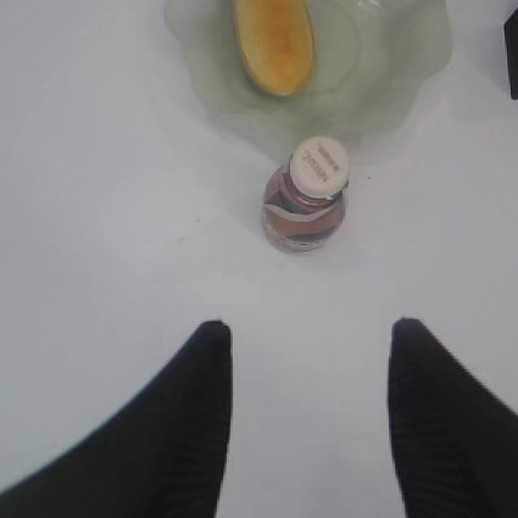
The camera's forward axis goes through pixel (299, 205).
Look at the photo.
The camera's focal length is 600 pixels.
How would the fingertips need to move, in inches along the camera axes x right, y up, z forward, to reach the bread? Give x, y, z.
-0.9, 6.8, 12.6

